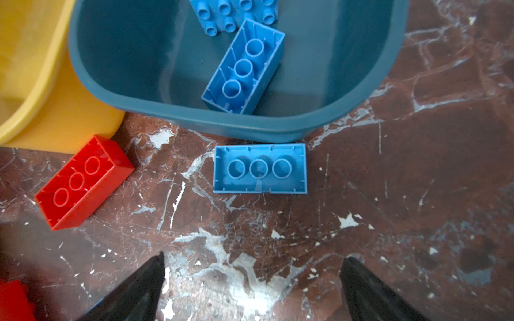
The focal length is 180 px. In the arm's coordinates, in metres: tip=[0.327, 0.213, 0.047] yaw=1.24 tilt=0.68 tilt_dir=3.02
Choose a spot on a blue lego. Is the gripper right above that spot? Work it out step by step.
Blue lego: pixel (252, 168)
Going straight down, the gripper lands at: (256, 247)
Error right in the image ≈ -0.001 m
Error up in the image ≈ 0.052 m
Image right, in the arm's axes = (cos(yaw), sin(yaw)) = (cos(1.24), sin(1.24)) = (0.325, 0.946)
Image up, in the arm's axes = (-sin(yaw), cos(yaw)) = (-0.946, 0.325)
Move = error right × image right + error up × image up = -0.001 × (0.325, 0.946) + 0.052 × (-0.946, 0.325) = (-0.050, 0.016) m
Goal = tip + move = (0.327, 0.213) + (-0.050, 0.016) = (0.277, 0.229) m
Distance to move = √((-0.050)² + 0.016²) = 0.052 m
Lined up (within 0.02 m)? 0.052 ≥ 0.02, so no
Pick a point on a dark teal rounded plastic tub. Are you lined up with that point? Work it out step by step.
Dark teal rounded plastic tub: pixel (145, 56)
Going straight down, the gripper lands at: (256, 247)
Error right in the image ≈ -0.081 m
Error up in the image ≈ 0.133 m
Image right, in the arm's axes = (cos(yaw), sin(yaw)) = (cos(1.24), sin(1.24)) = (0.325, 0.946)
Image up, in the arm's axes = (-sin(yaw), cos(yaw)) = (-0.946, 0.325)
Move = error right × image right + error up × image up = -0.081 × (0.325, 0.946) + 0.133 × (-0.946, 0.325) = (-0.152, -0.033) m
Goal = tip + move = (0.327, 0.213) + (-0.152, -0.033) = (0.175, 0.180) m
Distance to move = √((-0.152)² + (-0.033)²) = 0.156 m
Lined up (within 0.02 m)? 0.156 ≥ 0.02, so no
